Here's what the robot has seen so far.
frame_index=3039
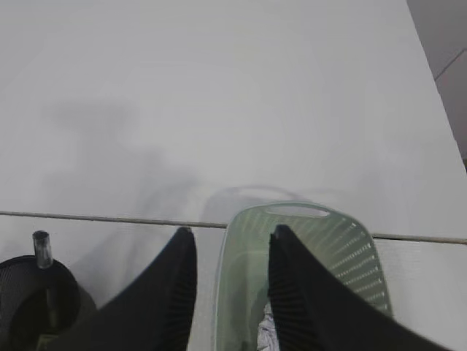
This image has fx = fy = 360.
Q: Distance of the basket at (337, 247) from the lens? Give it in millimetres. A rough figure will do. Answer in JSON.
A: {"estimate_mm": 379}
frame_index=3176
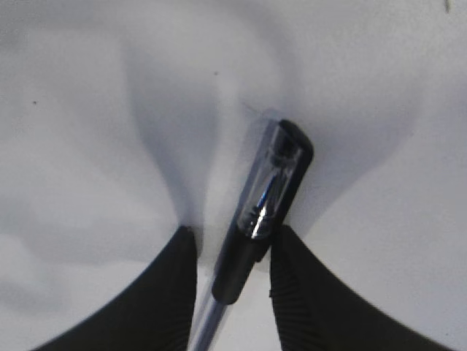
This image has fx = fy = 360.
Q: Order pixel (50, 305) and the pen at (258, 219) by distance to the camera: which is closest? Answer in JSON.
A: {"estimate": "pen at (258, 219)"}
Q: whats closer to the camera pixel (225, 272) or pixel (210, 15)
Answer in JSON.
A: {"estimate": "pixel (210, 15)"}
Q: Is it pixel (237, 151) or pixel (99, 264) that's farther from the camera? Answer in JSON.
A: {"estimate": "pixel (99, 264)"}
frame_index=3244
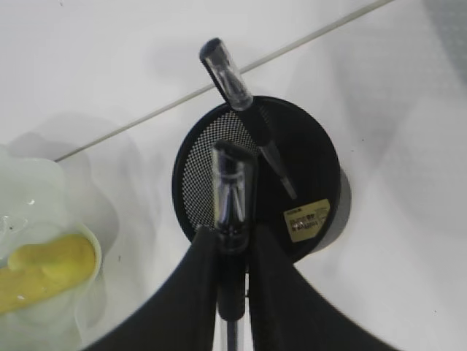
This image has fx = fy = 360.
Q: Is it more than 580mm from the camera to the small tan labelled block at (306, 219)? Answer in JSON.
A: {"estimate": false}
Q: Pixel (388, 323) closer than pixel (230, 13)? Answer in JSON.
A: {"estimate": true}
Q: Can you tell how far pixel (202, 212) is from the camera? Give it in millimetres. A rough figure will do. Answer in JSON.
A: {"estimate_mm": 193}
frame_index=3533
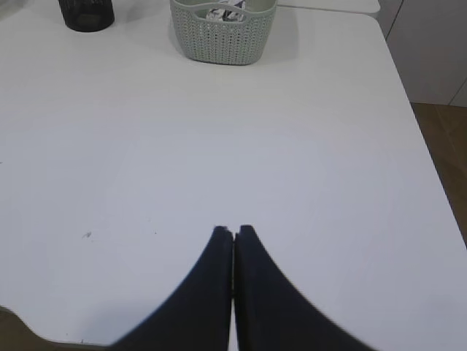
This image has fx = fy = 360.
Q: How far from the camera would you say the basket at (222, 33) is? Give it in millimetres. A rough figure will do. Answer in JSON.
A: {"estimate_mm": 497}
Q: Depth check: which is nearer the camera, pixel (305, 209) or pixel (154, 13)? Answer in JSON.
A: {"estimate": "pixel (305, 209)"}
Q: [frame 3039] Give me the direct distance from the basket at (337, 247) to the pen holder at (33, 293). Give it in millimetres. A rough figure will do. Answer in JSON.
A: {"estimate_mm": 306}
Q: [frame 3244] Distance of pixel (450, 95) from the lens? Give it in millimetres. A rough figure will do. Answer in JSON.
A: {"estimate_mm": 233}
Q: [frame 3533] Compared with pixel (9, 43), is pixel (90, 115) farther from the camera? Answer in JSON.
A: {"estimate": false}
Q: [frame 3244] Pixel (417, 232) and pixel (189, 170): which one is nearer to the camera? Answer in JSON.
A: {"estimate": "pixel (189, 170)"}
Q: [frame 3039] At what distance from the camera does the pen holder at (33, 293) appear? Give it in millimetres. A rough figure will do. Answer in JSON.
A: {"estimate_mm": 347}
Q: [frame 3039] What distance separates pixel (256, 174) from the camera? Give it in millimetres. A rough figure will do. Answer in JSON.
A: {"estimate_mm": 473}
